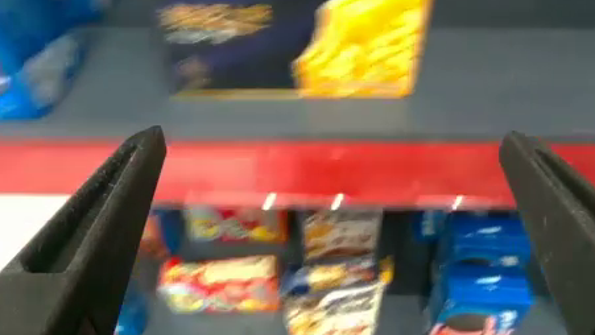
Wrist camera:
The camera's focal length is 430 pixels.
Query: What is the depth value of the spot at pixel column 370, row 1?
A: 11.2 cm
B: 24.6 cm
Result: B
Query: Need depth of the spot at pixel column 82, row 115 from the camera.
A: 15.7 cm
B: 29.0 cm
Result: B
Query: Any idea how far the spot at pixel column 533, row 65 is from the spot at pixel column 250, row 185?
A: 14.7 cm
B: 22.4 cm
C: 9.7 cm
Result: B
